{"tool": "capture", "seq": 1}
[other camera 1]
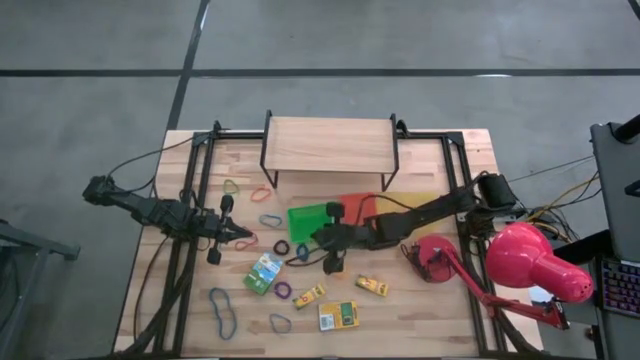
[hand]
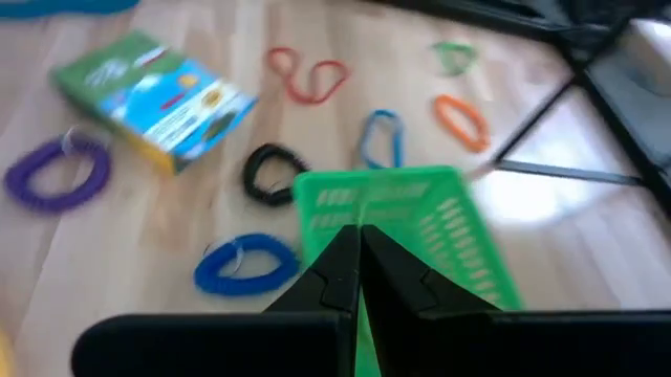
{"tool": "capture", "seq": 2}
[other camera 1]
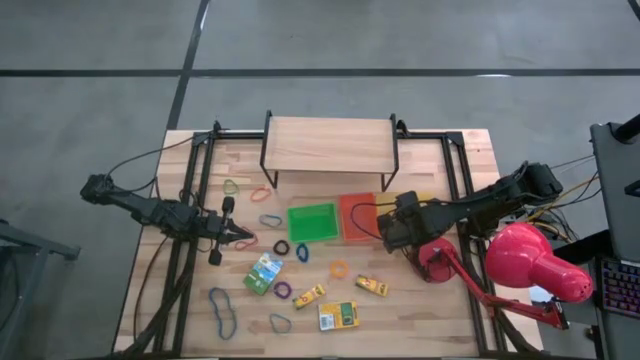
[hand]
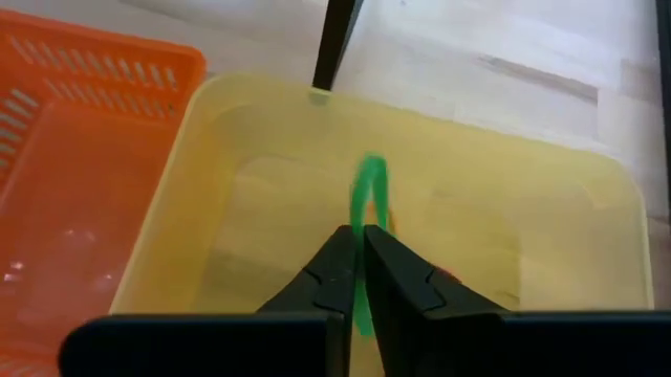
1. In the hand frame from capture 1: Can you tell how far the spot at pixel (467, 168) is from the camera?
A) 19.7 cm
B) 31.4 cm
B) 31.4 cm
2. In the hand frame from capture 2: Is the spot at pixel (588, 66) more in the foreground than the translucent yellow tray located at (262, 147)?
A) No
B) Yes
A) No
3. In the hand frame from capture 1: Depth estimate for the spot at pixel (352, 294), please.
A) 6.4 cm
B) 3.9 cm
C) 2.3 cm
A) 6.4 cm
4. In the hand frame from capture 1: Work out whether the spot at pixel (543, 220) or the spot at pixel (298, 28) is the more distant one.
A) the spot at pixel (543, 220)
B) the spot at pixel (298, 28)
B) the spot at pixel (298, 28)
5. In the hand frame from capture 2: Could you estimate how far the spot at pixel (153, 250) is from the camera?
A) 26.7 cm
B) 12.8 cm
B) 12.8 cm
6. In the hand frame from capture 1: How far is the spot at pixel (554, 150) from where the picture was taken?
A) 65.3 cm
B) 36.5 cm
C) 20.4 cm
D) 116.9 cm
B) 36.5 cm
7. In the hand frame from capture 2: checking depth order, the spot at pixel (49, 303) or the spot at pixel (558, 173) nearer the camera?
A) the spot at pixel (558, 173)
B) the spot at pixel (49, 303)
B) the spot at pixel (49, 303)
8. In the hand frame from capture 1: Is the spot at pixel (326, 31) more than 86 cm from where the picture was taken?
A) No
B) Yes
A) No
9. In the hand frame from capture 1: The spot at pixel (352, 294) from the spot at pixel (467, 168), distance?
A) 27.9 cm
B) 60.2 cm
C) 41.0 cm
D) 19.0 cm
A) 27.9 cm
